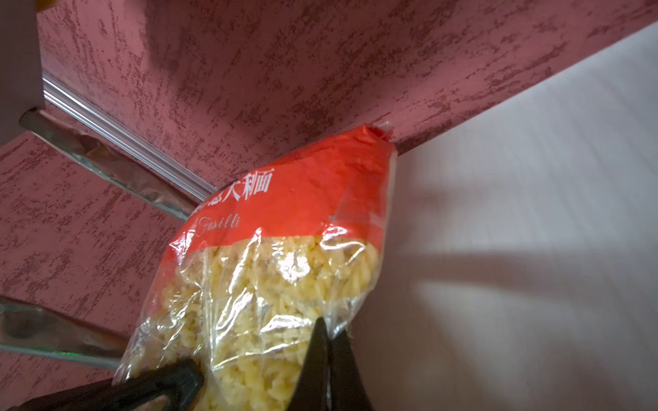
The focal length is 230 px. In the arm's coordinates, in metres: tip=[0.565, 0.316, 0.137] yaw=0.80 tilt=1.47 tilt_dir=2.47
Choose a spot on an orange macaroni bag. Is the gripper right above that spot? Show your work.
Orange macaroni bag: pixel (272, 257)
Spot straight below the gripper: (322, 331)
Gap right in the picture ≈ -0.001 m
Gap up in the picture ≈ 0.020 m
Picture right, in the arm's axes = (cos(yaw), sin(yaw)) = (cos(0.80), sin(0.80)) = (0.697, 0.717)
Picture up, in the arm's axes = (-sin(yaw), cos(yaw)) = (-0.717, 0.697)
Move = gap right × picture right + gap up × picture up = -0.001 × (0.697, 0.717) + 0.020 × (-0.717, 0.697) = (-0.015, 0.013) m
Goal = tip + move = (0.565, 0.316) + (-0.015, 0.013) = (0.550, 0.329) m
Length of the move = √((-0.015)² + 0.013²) = 0.01985 m
Lined up (within 0.02 m)? 0.01985 < 0.02, so yes
